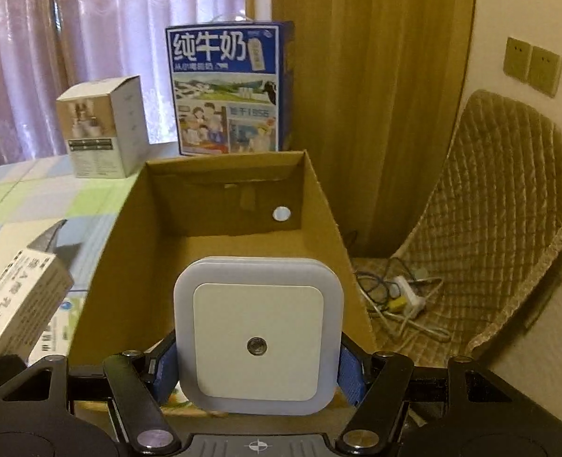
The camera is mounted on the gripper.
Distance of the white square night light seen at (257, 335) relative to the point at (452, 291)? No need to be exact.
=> around 784 mm
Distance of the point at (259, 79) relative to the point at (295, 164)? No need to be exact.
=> around 226 mm
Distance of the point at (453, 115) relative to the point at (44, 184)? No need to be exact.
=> around 1014 mm
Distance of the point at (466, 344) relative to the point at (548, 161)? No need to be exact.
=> around 430 mm
